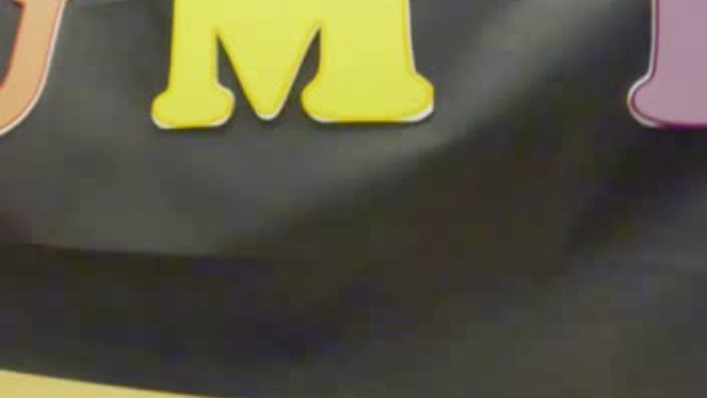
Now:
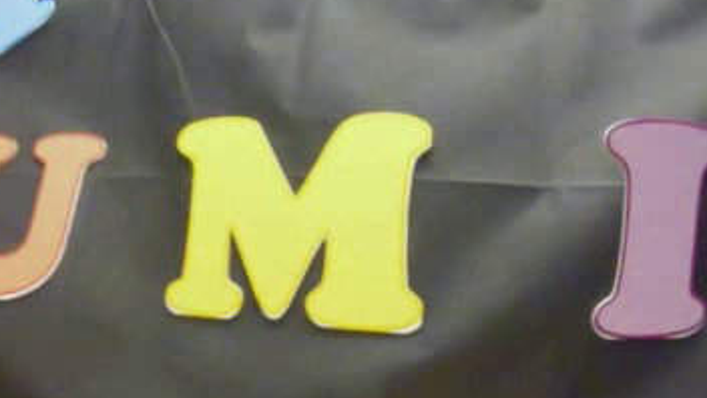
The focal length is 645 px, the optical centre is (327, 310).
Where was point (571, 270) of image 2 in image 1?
[598, 48]
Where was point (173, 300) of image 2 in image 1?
[160, 113]
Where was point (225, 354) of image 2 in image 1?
[221, 165]
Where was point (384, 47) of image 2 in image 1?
out of view
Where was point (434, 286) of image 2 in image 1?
[445, 69]
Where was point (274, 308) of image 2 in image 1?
[268, 107]
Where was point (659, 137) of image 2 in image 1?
out of view
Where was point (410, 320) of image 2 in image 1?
[420, 106]
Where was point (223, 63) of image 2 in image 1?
out of view
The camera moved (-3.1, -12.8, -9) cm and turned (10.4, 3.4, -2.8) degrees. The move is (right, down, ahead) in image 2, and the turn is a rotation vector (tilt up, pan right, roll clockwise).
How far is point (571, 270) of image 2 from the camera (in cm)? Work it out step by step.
In image 1: (598, 48)
Lens distortion: too large to triangulate
Depth by eye ≈ 73.1 cm
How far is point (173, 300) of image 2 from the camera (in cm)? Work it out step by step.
In image 1: (160, 113)
Lens distortion: too large to triangulate
Depth by eye ≈ 86.3 cm
